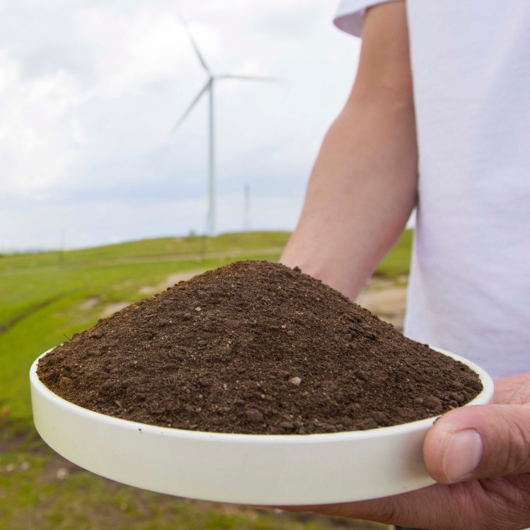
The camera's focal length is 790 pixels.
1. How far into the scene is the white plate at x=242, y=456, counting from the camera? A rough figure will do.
roughly 271 mm
